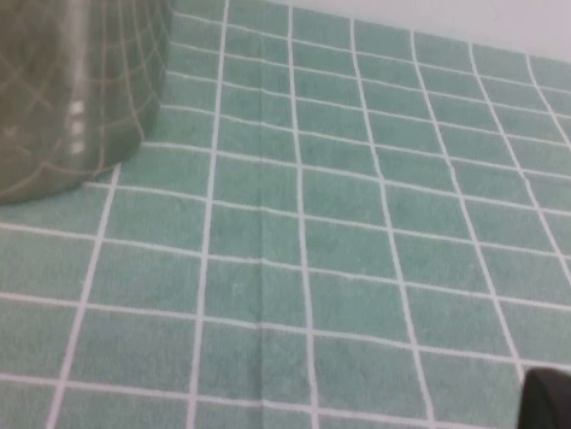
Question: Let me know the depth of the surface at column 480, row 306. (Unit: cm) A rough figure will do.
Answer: about 37 centimetres

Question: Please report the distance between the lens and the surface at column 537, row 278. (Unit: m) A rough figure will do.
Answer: about 0.40 metres

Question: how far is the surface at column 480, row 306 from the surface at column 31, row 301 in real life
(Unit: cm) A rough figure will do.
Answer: about 21 centimetres

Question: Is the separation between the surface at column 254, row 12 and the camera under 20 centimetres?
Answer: nope

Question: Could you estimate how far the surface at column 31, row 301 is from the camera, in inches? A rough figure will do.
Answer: about 12 inches

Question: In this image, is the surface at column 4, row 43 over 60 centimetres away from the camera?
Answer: nope

